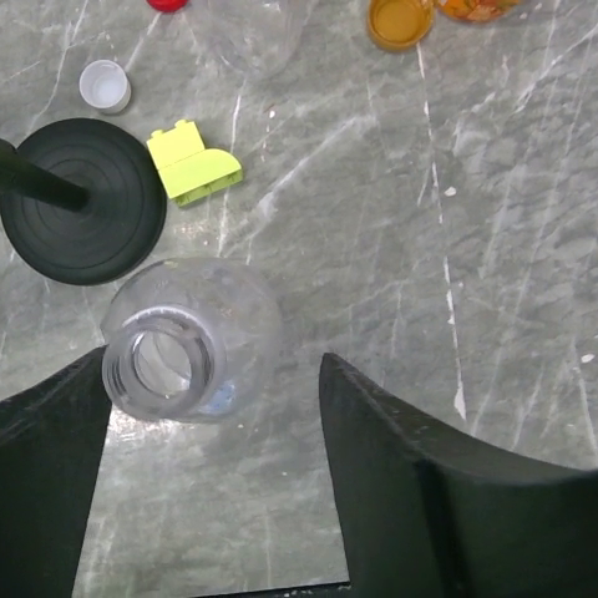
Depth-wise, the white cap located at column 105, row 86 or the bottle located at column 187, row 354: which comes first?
The bottle
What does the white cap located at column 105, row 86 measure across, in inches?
1.3 inches
